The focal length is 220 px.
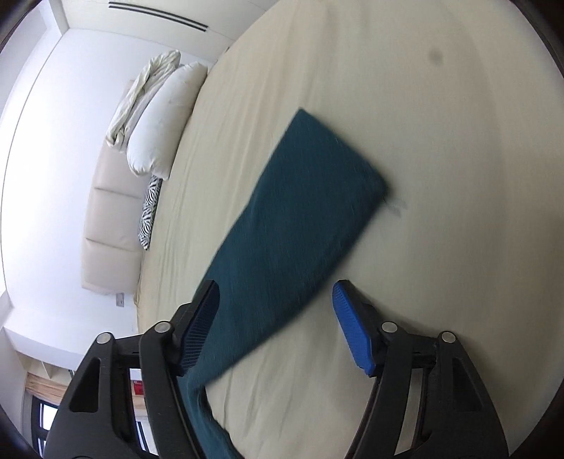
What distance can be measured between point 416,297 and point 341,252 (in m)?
0.052

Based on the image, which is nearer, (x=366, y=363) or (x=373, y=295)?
(x=366, y=363)

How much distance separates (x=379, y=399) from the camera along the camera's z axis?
44 millimetres

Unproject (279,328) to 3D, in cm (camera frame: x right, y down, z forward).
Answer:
(-0.1, 6.9, 15.2)

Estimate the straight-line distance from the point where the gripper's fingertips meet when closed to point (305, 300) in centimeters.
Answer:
1.9

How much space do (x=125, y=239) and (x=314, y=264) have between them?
175.9cm

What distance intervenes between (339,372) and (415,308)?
0.191 ft

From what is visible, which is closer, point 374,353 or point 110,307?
point 374,353

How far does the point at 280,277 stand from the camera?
0.518 feet

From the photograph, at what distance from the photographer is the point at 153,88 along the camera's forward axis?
2.627 ft

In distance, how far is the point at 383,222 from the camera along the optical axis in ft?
0.348

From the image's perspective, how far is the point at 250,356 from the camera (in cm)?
17.3

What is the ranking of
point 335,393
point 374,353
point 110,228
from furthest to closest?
point 110,228 → point 335,393 → point 374,353

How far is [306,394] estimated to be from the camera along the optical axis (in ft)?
0.378

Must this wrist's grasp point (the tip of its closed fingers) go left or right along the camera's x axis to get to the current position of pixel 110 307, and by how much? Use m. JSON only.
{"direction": "left", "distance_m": 1.501}

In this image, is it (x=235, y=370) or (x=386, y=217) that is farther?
(x=235, y=370)

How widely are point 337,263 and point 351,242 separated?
1.5cm

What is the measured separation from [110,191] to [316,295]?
1.813 meters

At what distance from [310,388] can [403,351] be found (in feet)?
0.272

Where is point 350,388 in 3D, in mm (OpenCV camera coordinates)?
(39, 85, 95)

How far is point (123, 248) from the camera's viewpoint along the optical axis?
138.7 centimetres

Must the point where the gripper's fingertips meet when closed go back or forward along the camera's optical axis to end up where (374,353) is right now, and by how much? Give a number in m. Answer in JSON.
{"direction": "back", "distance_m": 0.064}

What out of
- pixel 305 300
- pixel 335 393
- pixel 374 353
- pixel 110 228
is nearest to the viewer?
pixel 374 353

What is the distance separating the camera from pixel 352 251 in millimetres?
119

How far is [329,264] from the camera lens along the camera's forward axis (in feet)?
0.420

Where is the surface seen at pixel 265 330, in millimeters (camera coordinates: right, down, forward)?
(-12, 76, 162)

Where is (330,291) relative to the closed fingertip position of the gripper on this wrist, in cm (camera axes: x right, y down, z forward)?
(2.8, -0.2, -0.2)
